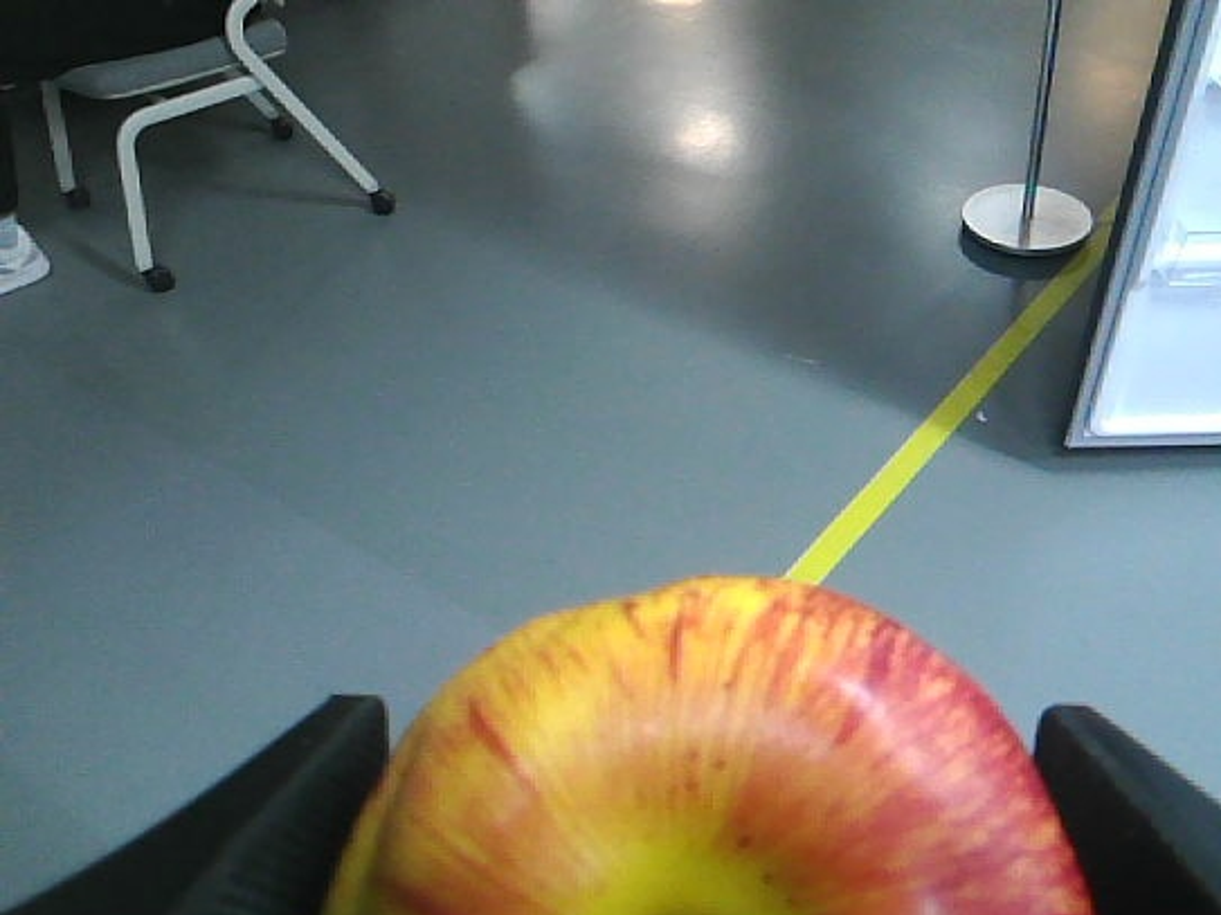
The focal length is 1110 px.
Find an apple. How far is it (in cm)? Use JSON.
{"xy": [716, 839], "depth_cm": 8.8}
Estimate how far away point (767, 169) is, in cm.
266.1
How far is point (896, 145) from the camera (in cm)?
273.8
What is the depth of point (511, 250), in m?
2.419
